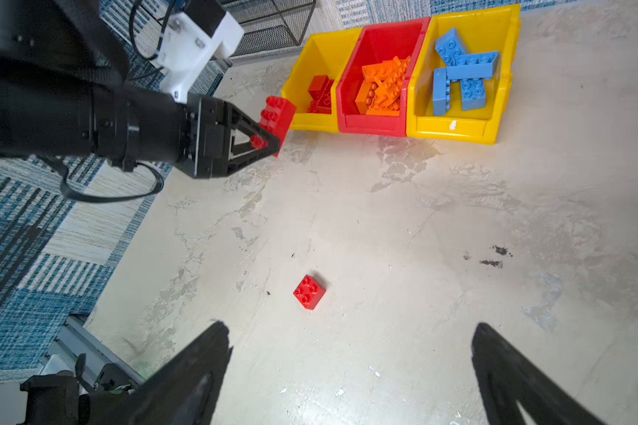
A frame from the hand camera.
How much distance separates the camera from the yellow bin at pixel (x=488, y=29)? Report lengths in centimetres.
The yellow bin at pixel (x=488, y=29) sits about 36.7 cm away.
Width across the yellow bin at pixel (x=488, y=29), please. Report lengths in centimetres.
Probably around 12.4 cm.
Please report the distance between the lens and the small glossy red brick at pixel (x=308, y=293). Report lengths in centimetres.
I'd estimate 34.5 cm.
